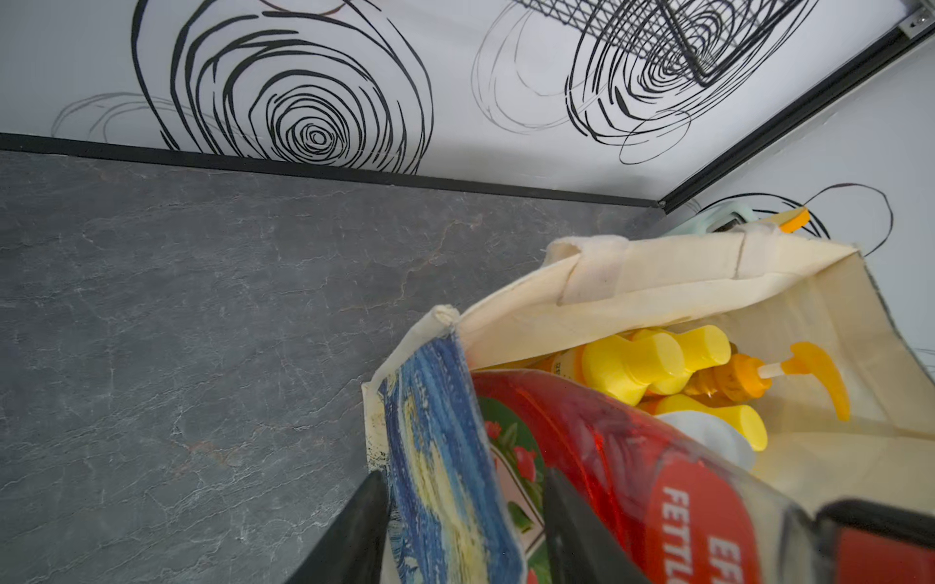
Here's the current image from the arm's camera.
Operator: Say the orange pump bottle at column 733, row 379 is blown rightward. Does it drift toward the middle or the edge of the image?
Robot: the edge
Operator: Flicking between left and right images of a stereo camera here, which would appear to jump less: the orange pump bottle at column 733, row 379 or the red bottle at column 607, row 445?
Robot: the orange pump bottle
